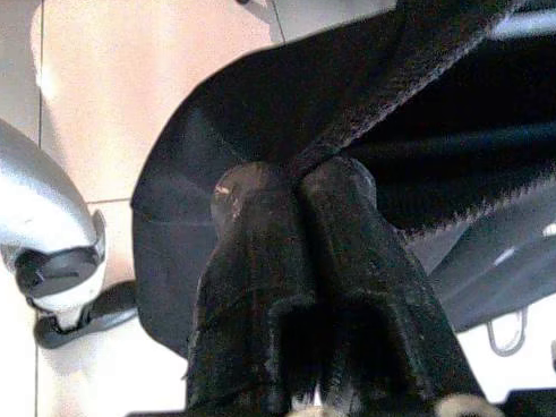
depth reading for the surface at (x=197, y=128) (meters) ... 0.140
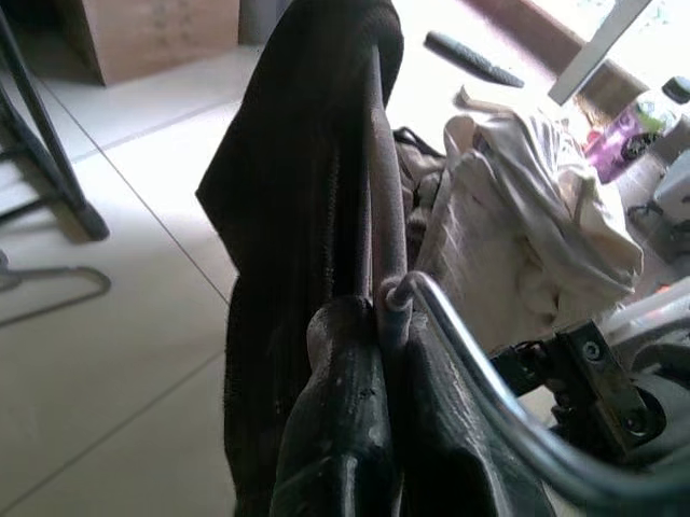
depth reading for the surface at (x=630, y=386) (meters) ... 0.169
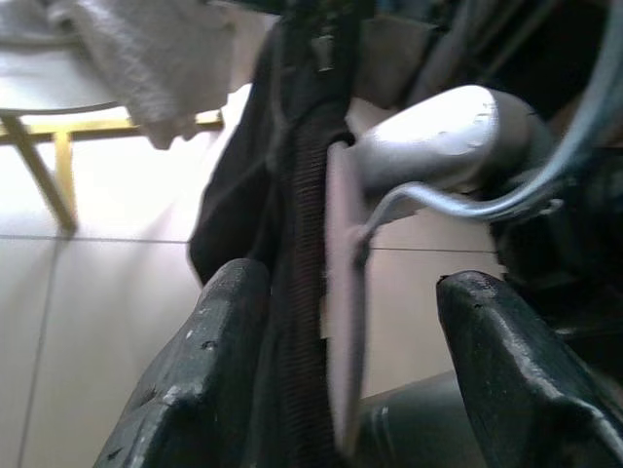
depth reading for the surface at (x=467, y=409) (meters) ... 0.080
